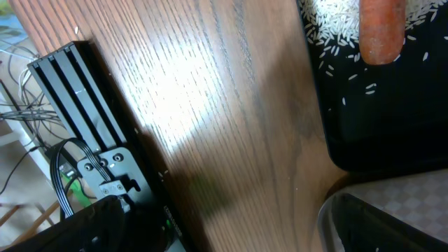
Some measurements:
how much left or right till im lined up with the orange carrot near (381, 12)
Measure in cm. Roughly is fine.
Right by 11cm.
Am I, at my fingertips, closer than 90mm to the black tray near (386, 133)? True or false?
False.
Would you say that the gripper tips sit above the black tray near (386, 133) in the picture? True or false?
False.
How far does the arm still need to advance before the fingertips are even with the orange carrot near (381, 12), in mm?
About 104mm.
